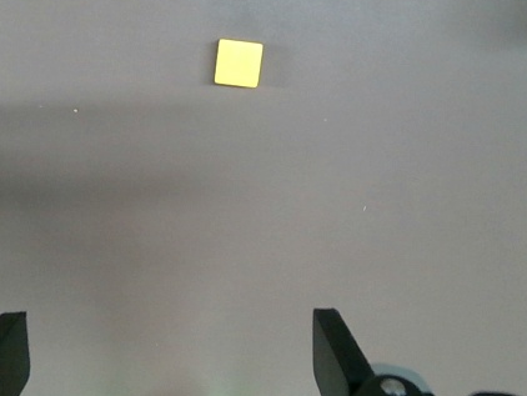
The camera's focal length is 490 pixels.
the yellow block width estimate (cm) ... 4.8
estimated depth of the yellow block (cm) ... 55.1
